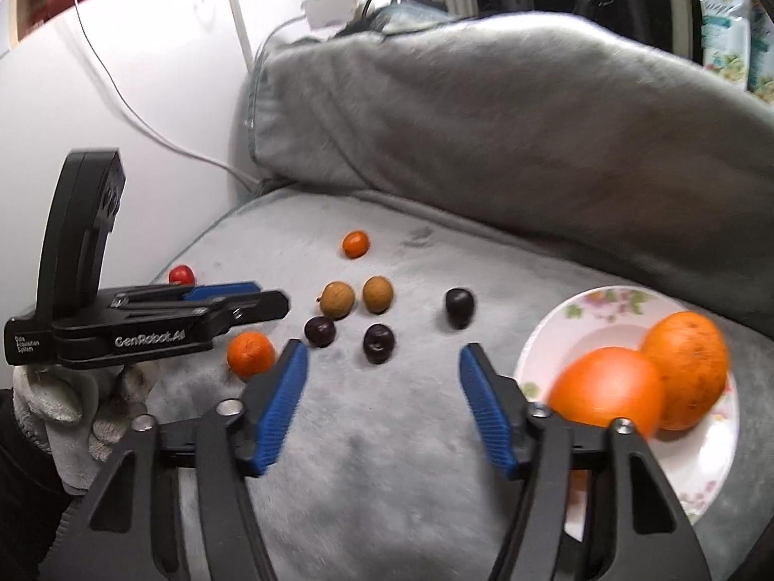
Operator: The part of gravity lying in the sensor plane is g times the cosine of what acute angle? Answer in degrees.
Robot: 47
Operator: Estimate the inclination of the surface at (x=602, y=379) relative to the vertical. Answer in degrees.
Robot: 73
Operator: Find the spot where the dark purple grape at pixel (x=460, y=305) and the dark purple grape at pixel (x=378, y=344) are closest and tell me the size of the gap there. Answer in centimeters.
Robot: 4
